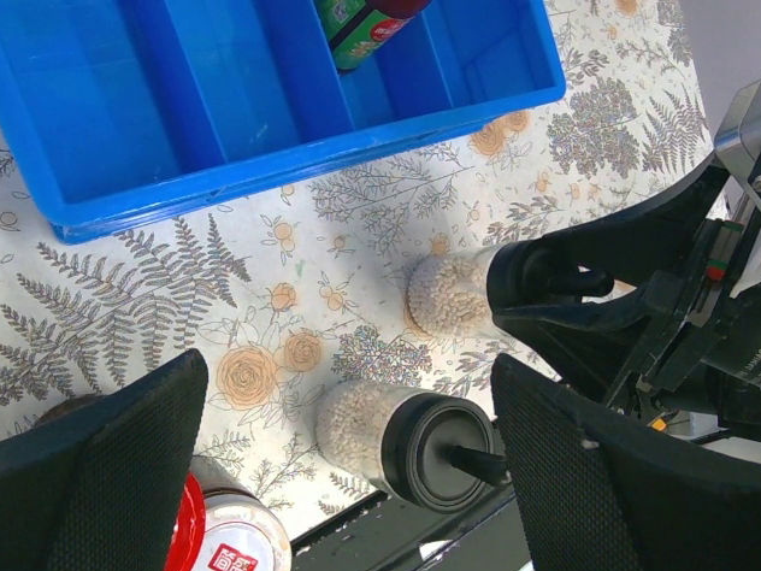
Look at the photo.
<question>Does the hand's line of travel pass the slim sauce bottle at a distance of 3 cm or less? Answer yes or no.</question>
<answer>Yes.</answer>
<question>Does the hand's line of travel pass the blue tray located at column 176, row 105 at a distance of 4.7 cm or less? Answer yes or no.</question>
<answer>No.</answer>
<question>What's the depth of the slim sauce bottle in this frame? Measure in centimetres. Number only.</question>
<answer>30.6</answer>
<question>How far away along the pointing direction is the blue tray from the gripper fingertips? Measure in centimetres. Number only.</question>
<answer>19.2</answer>
